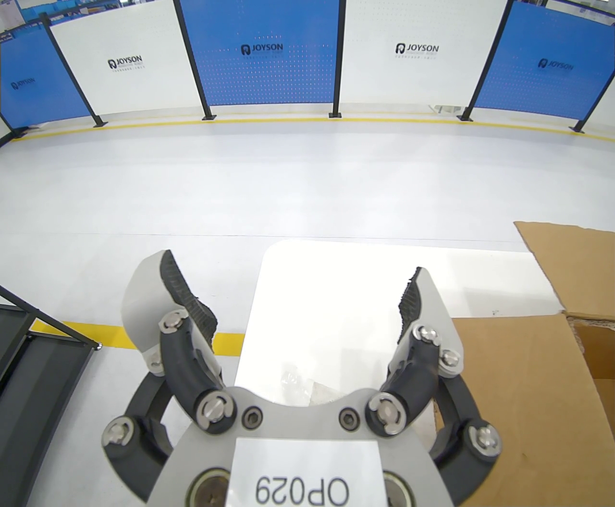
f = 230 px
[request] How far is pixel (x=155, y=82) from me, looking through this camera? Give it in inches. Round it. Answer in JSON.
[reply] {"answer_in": 91}
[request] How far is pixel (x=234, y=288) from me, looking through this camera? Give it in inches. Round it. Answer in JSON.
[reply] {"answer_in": 46}
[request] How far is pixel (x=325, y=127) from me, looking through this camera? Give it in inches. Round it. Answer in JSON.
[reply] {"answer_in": 92}
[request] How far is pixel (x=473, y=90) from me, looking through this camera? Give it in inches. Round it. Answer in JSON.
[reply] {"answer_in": 88}
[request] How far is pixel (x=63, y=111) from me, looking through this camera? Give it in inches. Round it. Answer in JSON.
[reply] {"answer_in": 99}
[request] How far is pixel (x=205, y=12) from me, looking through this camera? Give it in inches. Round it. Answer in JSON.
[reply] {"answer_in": 74}
